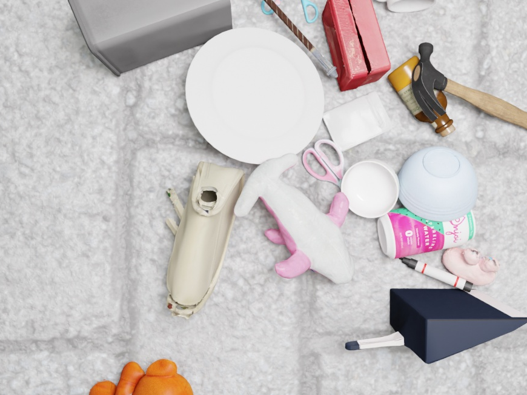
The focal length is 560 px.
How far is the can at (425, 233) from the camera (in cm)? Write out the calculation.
Endpoints: (377, 237), (475, 220)
Physical size ~ 18.3 cm
Size in pixels = sqrt((475 - 377)**2 + (237 - 220)**2) = 99 px
Distance = focal length * physical size / size in pixels = 560 * 18.3 / 99 = 103.5 cm
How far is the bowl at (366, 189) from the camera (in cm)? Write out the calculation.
Endpoints: (340, 189), (399, 189)
Physical size ~ 10.6 cm
Size in pixels = 399 - 340 = 59 px
Distance = focal length * physical size / size in pixels = 560 * 10.6 / 59 = 100.6 cm
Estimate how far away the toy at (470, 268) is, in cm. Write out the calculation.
Endpoints: (444, 251), (495, 277)
Physical size ~ 10.6 cm
Size in pixels = sqrt((495 - 444)**2 + (277 - 251)**2) = 57 px
Distance = focal length * physical size / size in pixels = 560 * 10.6 / 57 = 104.1 cm
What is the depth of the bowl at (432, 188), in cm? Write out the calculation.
Endpoints: (399, 183), (477, 183)
Physical size ~ 14.1 cm
Size in pixels = 477 - 399 = 78 px
Distance = focal length * physical size / size in pixels = 560 * 14.1 / 78 = 101.2 cm
